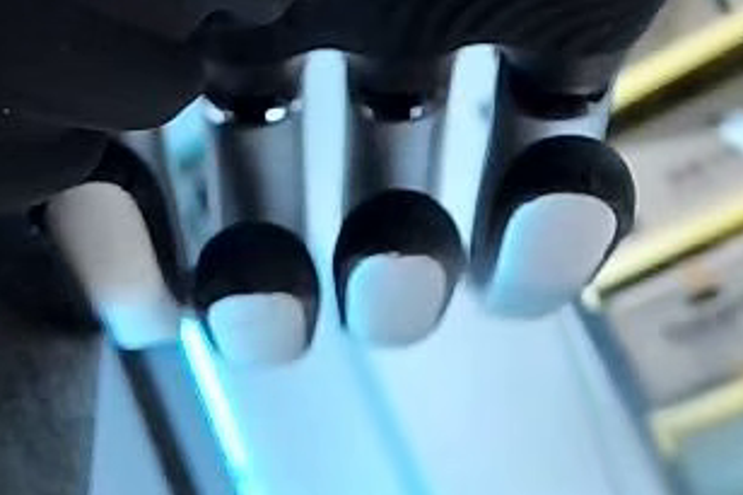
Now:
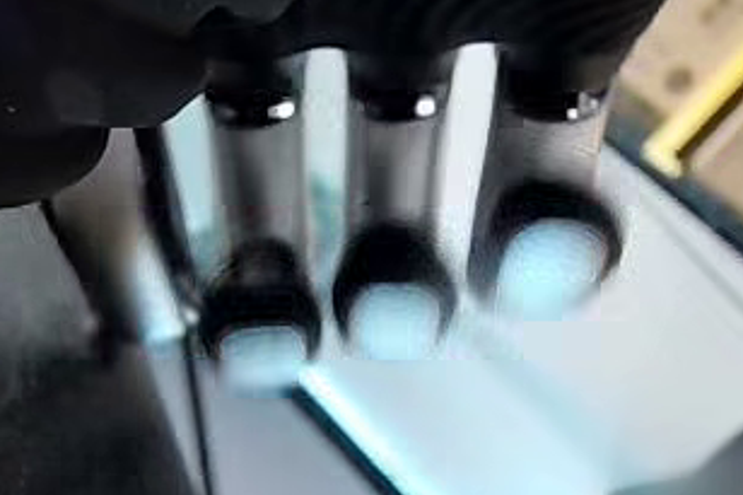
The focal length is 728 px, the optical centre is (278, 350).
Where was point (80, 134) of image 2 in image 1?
on the gripper
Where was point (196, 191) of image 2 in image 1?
moved
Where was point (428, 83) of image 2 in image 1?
on the gripper
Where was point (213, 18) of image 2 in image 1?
on the gripper
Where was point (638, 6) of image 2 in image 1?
on the gripper
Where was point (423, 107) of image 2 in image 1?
on the gripper
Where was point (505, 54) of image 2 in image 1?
on the gripper
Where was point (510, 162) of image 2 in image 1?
on the gripper
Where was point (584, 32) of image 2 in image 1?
on the gripper
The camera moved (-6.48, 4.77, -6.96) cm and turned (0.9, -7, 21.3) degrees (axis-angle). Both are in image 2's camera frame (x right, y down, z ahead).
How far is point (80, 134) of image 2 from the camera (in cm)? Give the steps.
In image 1: it moves with the camera, so can't triangulate
Depth by eye ≈ 6.8 cm
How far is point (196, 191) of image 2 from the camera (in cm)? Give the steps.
In image 1: it moved, so can't triangulate
Depth by eye ≈ 10.6 cm
